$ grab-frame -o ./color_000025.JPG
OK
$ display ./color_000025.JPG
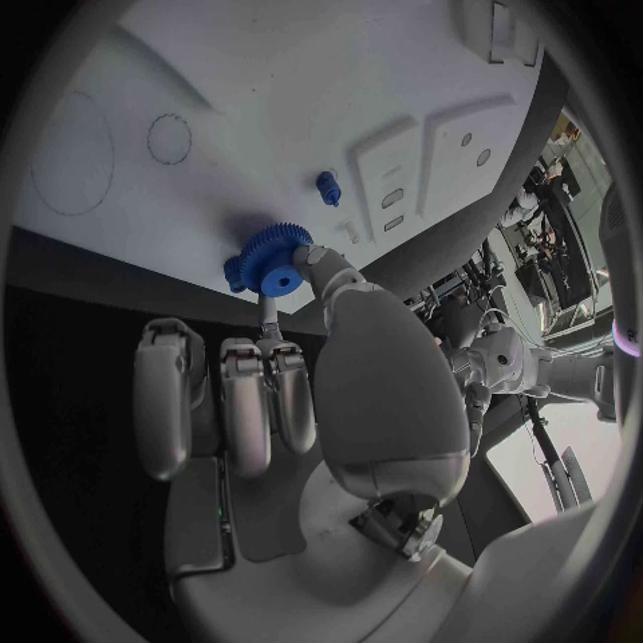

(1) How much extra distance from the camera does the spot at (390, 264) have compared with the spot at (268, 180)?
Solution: roughly 0.204 metres
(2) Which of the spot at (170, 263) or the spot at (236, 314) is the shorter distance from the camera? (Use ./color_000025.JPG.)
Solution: the spot at (170, 263)
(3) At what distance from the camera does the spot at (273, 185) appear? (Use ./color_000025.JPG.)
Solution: roughly 0.103 metres
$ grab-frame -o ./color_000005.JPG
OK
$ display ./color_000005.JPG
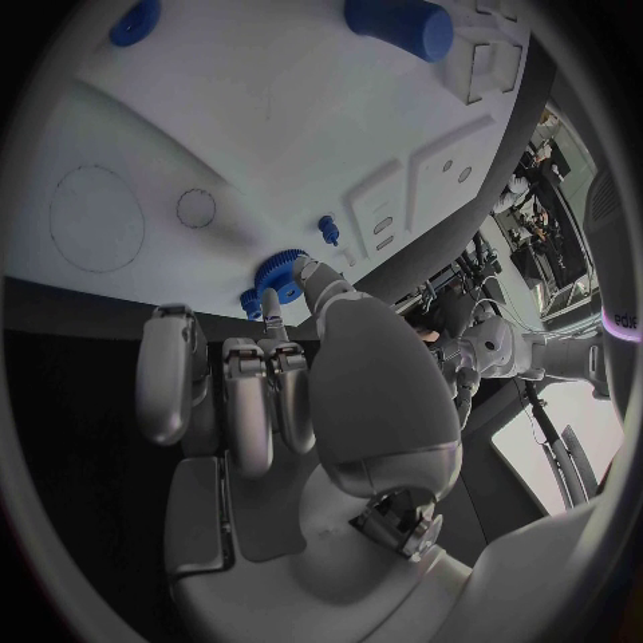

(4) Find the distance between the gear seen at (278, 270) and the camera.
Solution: roughly 0.151 metres
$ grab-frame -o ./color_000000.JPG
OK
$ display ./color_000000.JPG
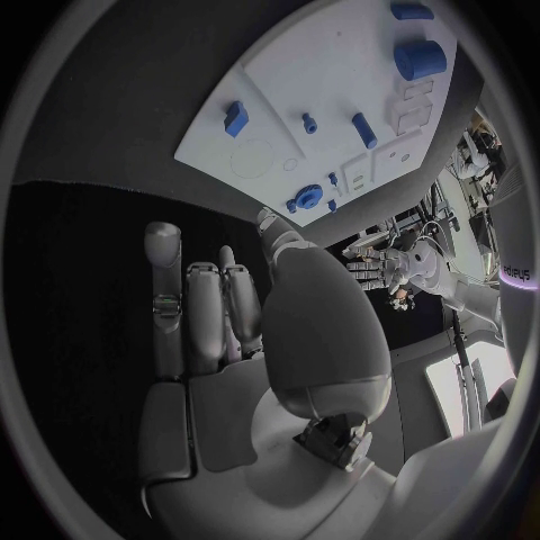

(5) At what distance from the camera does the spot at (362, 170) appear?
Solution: roughly 0.240 metres
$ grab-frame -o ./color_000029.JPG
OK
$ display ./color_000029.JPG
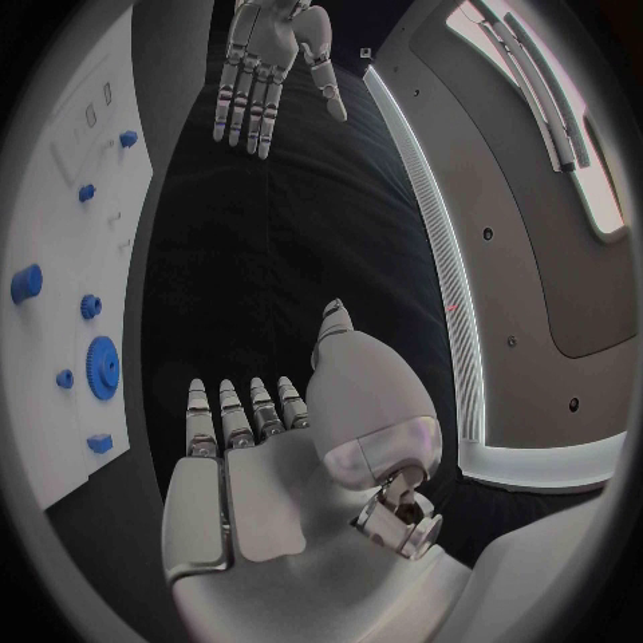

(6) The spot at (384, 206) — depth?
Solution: roughly 0.909 metres
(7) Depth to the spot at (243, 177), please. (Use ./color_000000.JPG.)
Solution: roughly 0.212 metres
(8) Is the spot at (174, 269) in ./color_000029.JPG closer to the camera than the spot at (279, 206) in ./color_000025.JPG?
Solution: no
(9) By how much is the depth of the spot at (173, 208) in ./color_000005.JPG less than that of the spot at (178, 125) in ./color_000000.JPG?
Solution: 0.044 metres
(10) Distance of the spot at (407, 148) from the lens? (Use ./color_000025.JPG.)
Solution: roughly 0.101 metres
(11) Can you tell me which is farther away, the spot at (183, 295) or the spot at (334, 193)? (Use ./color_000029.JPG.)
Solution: the spot at (334, 193)
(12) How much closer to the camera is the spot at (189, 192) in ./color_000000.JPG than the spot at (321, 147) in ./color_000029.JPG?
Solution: 0.639 metres
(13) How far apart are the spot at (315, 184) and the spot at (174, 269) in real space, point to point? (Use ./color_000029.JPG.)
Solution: roughly 0.647 metres
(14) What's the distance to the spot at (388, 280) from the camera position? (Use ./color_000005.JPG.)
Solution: roughly 0.385 metres
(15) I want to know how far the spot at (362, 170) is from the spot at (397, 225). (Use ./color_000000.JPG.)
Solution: roughly 1.429 metres
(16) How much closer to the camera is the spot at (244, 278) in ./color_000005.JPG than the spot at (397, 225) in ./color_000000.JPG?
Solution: 0.979 metres
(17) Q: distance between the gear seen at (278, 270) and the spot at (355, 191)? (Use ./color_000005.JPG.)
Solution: roughly 0.081 metres
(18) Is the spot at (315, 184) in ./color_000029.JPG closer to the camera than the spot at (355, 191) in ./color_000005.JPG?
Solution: no
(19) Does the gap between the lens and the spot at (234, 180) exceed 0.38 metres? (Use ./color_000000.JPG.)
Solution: no
